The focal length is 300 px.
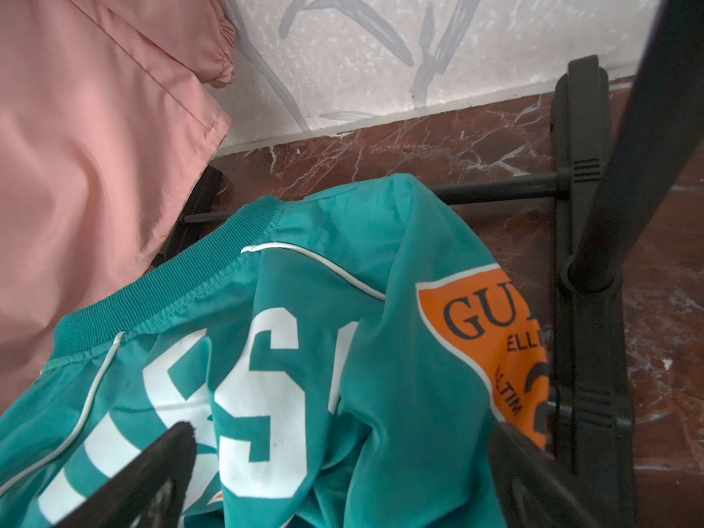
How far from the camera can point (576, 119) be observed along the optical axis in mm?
251

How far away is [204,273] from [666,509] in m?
0.326

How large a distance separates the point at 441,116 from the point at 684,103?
30.9 centimetres

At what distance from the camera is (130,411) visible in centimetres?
16.2

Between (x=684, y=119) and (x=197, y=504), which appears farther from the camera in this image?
(x=197, y=504)

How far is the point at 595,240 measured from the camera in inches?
6.26

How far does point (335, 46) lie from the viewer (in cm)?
37.3

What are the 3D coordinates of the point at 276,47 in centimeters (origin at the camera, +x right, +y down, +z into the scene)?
(-10.3, -27.1, 39.6)

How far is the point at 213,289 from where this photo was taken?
218 mm

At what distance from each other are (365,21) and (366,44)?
25 mm

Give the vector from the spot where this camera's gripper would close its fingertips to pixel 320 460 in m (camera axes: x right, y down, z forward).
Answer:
(-0.010, 0.027, 0.031)

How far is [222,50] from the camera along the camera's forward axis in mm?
362

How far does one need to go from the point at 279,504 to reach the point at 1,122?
369mm

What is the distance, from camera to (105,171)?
291mm

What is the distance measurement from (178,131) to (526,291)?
378 millimetres

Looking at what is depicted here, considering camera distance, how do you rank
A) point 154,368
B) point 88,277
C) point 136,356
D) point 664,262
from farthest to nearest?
1. point 88,277
2. point 664,262
3. point 136,356
4. point 154,368

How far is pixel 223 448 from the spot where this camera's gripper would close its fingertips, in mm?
71

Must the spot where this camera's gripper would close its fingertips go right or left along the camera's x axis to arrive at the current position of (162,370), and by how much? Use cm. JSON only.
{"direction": "left", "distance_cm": 10.7}

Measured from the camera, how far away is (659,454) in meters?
0.190

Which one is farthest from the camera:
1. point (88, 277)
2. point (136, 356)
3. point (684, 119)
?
point (88, 277)

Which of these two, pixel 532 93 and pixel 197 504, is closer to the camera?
pixel 197 504

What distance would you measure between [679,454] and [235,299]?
295 mm

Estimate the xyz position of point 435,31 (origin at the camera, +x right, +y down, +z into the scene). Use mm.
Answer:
(91, -236, 328)

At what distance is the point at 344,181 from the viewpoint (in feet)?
1.329

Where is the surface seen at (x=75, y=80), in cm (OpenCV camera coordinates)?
(-24.8, -15.4, 25.5)

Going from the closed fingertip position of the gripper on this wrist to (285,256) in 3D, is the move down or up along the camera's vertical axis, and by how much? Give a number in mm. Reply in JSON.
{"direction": "up", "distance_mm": 55}

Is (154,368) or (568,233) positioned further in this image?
(568,233)
